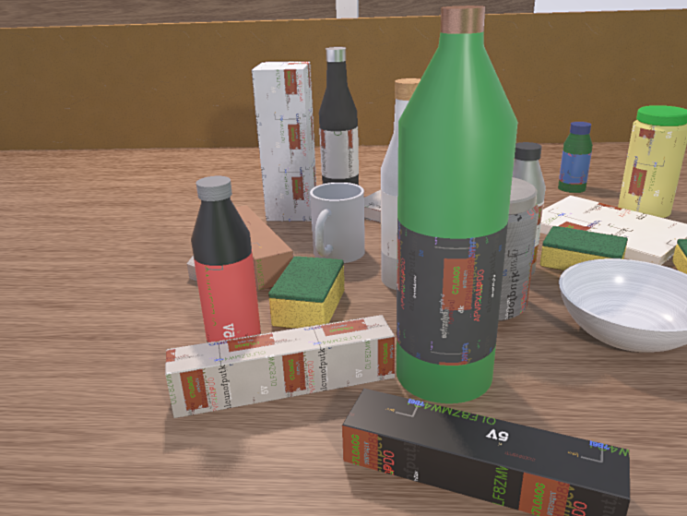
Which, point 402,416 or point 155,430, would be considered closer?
point 402,416

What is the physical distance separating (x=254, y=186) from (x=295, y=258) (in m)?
0.392

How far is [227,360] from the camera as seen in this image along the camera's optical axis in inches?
19.69

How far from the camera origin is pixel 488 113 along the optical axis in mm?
415

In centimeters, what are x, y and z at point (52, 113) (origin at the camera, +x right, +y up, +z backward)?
(-62.0, 30.8, -127.7)

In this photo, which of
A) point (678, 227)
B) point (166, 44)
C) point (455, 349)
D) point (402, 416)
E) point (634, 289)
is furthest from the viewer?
point (166, 44)

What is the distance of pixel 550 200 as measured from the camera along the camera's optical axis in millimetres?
940

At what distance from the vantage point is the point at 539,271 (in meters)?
0.726

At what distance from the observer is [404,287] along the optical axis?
19.34 inches

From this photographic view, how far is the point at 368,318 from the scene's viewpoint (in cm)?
55.2

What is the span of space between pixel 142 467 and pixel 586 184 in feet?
2.736

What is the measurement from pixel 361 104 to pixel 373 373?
0.805 metres

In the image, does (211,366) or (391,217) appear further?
(391,217)

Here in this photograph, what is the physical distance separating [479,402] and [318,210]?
328 mm

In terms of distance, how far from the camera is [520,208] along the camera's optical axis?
1.880ft

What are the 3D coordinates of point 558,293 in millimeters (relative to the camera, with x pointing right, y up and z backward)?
(244, -40, -678)

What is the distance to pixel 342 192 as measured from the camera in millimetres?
790
